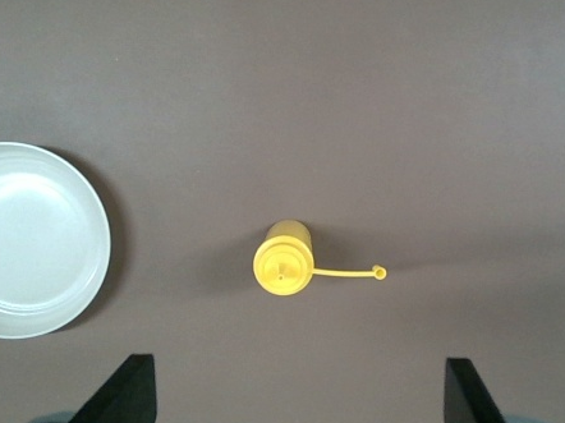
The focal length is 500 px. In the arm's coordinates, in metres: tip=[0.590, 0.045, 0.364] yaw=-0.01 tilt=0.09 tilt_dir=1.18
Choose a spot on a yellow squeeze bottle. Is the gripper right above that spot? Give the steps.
Yellow squeeze bottle: pixel (285, 258)
Spot straight below the gripper: (310, 258)
Gap right in the picture ≈ -0.019 m
Gap up in the picture ≈ 0.000 m
Picture right, in the arm's axes = (cos(yaw), sin(yaw)) = (cos(-0.01), sin(-0.01)) = (1.000, -0.010)
Picture up, in the arm's axes = (-sin(yaw), cos(yaw)) = (0.010, 1.000)
Move = gap right * picture right + gap up * picture up = -0.019 * (1.000, -0.010) + 0.000 * (0.010, 1.000) = (-0.019, 0.000) m
Target = tip + move = (0.590, 0.045) + (-0.019, 0.000) = (0.571, 0.045) m
Distance to move = sqrt((-0.019)^2 + 0.000^2) = 0.019 m
Lined up (within 0.02 m)? 0.019 < 0.02, so yes
